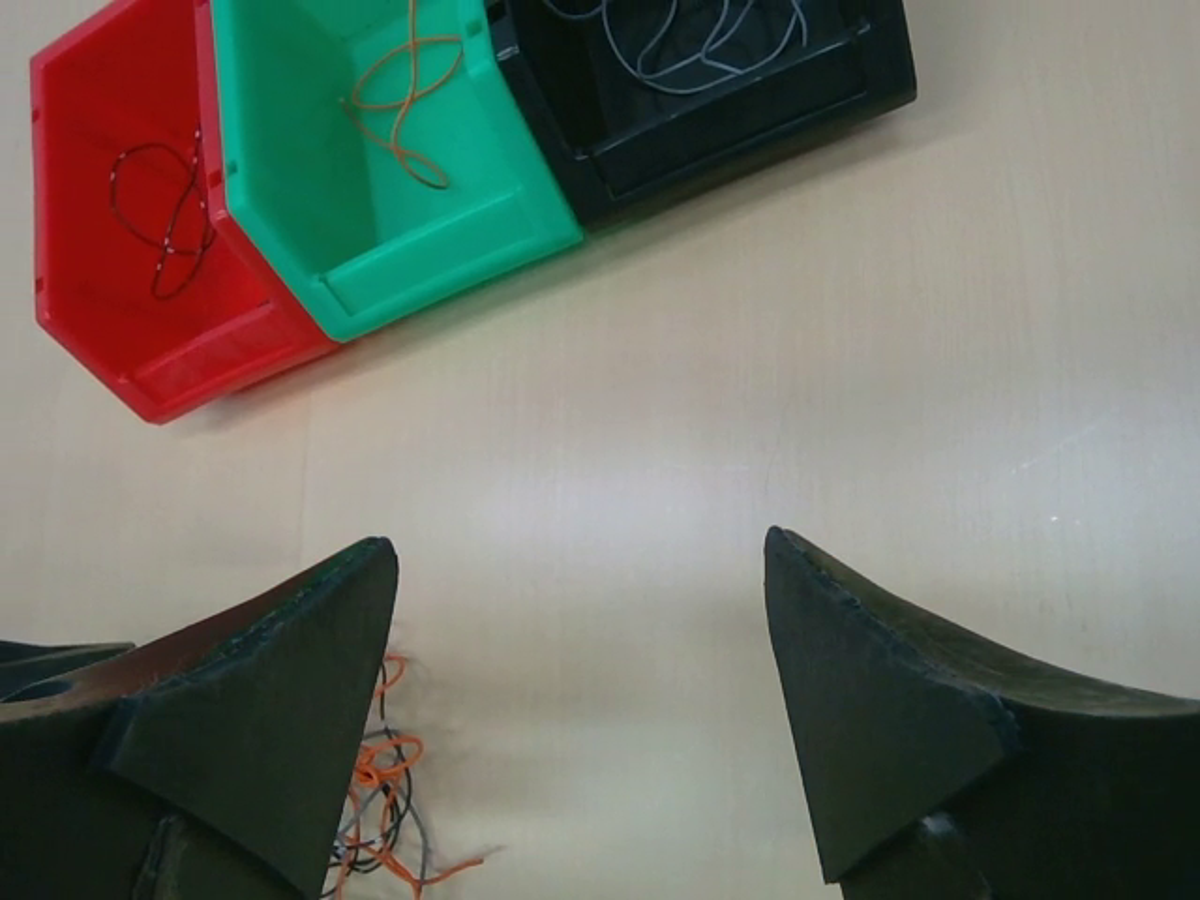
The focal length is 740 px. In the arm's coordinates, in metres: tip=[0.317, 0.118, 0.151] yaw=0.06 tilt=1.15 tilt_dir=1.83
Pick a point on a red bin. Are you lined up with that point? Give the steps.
Red bin: pixel (152, 285)
Spot straight below the gripper: (738, 582)
Gap right in the picture ≈ -0.277 m
Gap up in the picture ≈ 0.155 m
Picture right, in the arm's axes = (cos(yaw), sin(yaw)) = (cos(0.06), sin(0.06)) = (0.998, 0.060)
Picture up, in the arm's axes = (-sin(yaw), cos(yaw)) = (-0.060, 0.998)
Move = gap right × picture right + gap up × picture up = -0.277 × (0.998, 0.060) + 0.155 × (-0.060, 0.998) = (-0.286, 0.138) m
Goal = tip + move = (0.317, 0.118) + (-0.286, 0.138) = (0.031, 0.256) m
Distance to move = √((-0.286)² + 0.138²) = 0.318 m
Lined up (within 0.02 m)? 0.318 ≥ 0.02, so no
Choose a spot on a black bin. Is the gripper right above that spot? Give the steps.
Black bin: pixel (627, 145)
Spot straight below the gripper: (738, 582)
Gap right in the picture ≈ -0.016 m
Gap up in the picture ≈ 0.147 m
Picture right, in the arm's axes = (cos(yaw), sin(yaw)) = (cos(0.06), sin(0.06)) = (0.998, 0.060)
Picture up, in the arm's axes = (-sin(yaw), cos(yaw)) = (-0.060, 0.998)
Move = gap right × picture right + gap up × picture up = -0.016 × (0.998, 0.060) + 0.147 × (-0.060, 0.998) = (-0.025, 0.146) m
Goal = tip + move = (0.317, 0.118) + (-0.025, 0.146) = (0.292, 0.264) m
Distance to move = √((-0.025)² + 0.146²) = 0.148 m
Lined up (within 0.02 m)? 0.148 ≥ 0.02, so no
